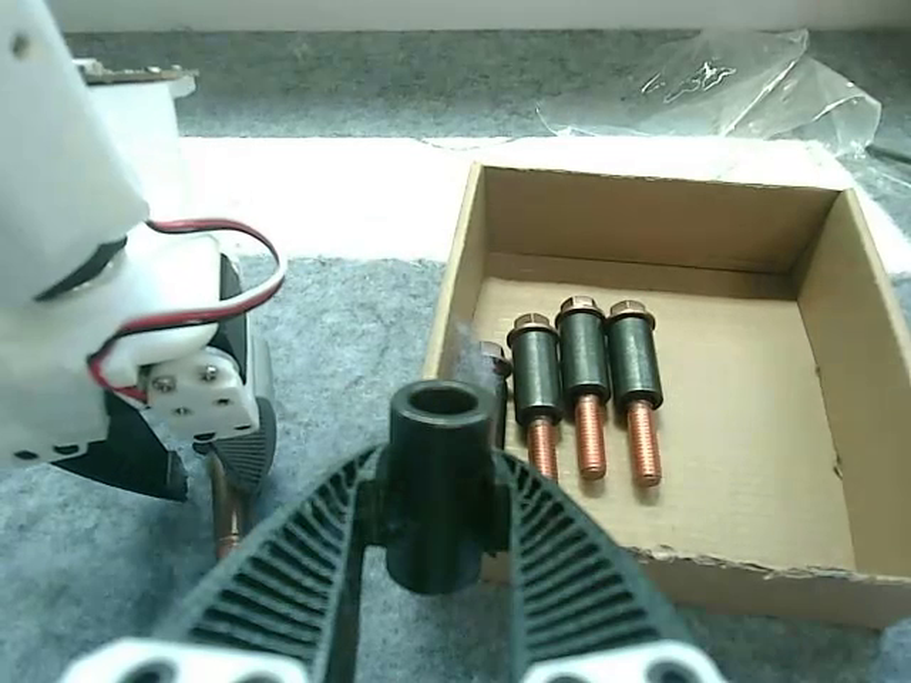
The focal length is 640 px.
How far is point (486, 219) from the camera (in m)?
0.282
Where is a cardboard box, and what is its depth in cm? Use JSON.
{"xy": [779, 511], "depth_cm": 22.4}
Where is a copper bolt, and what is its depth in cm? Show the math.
Location: (644, 441)
Endpoints: (637, 400), (650, 486)
Apparent size = √((650 − 637)² + (486 − 400)²) = 87 px
Real size ≈ 3.2 cm
Distance from the camera = focal length × real size ÷ apparent size = 640 × 3.2 ÷ 87 = 23.5 cm
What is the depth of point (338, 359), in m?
0.266
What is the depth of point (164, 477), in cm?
19.9
